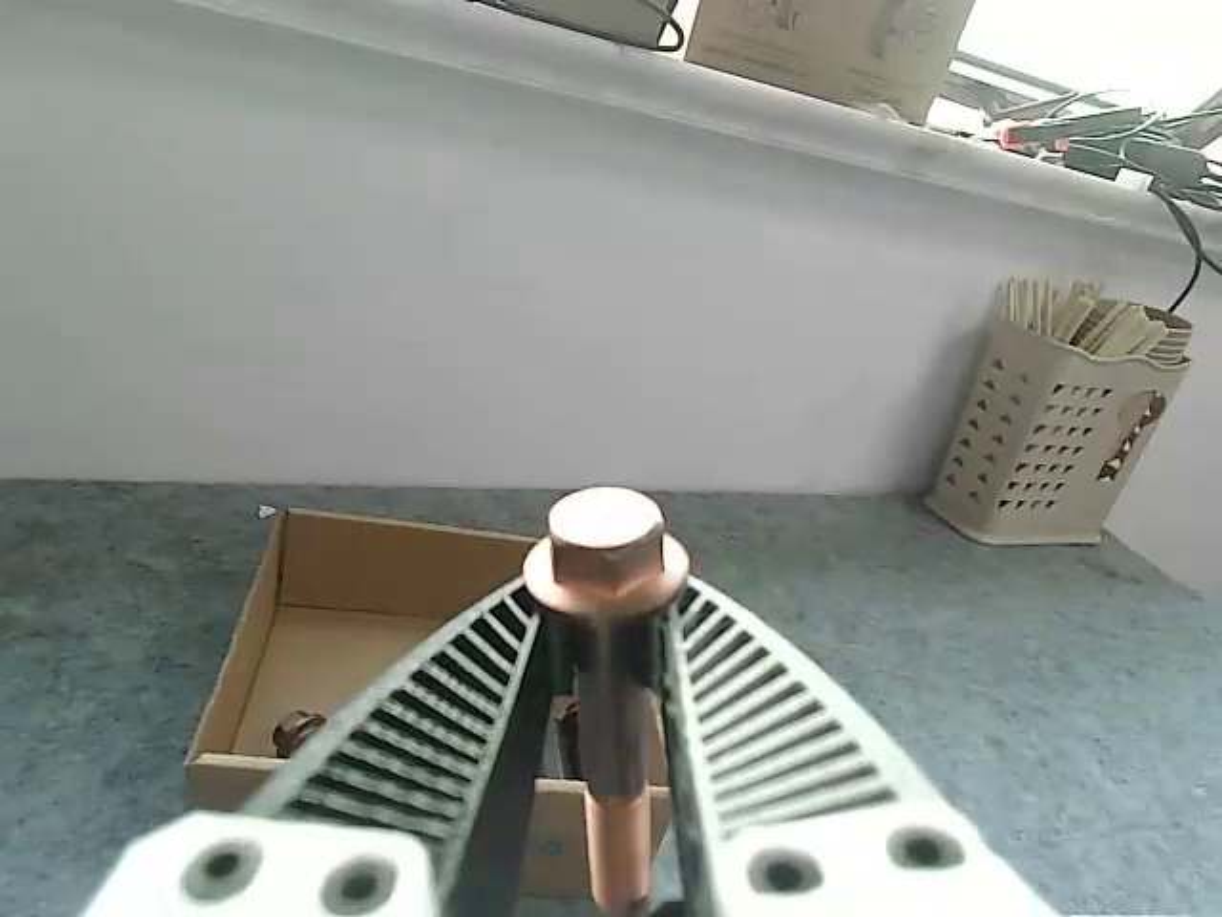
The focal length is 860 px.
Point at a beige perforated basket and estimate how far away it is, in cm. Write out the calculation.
Location: (1058, 421)
Endpoints: (1013, 543), (1087, 355)
Size in the image = √((1087 - 1013)² + (543 - 355)²) = 202 px
True size ≈ 15.1 cm
Depth = focal length · true size / size in the image = 860 · 15.1 / 202 = 64.3 cm
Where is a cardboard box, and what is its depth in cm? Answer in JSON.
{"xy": [854, 52], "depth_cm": 49.8}
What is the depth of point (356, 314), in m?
0.467
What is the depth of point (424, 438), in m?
0.516
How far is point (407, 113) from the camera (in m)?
0.430
